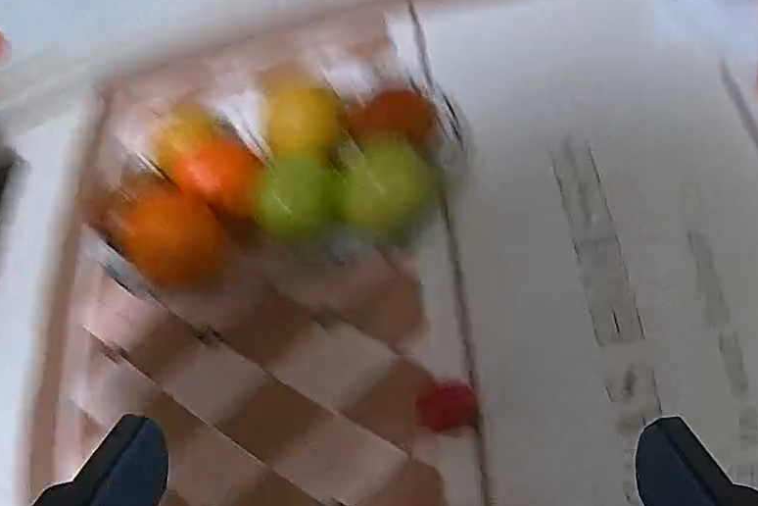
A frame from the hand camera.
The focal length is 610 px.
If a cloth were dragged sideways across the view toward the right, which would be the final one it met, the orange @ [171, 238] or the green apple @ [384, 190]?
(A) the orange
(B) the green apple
B
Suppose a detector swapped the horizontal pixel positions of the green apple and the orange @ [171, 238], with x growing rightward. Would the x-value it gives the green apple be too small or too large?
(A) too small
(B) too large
A
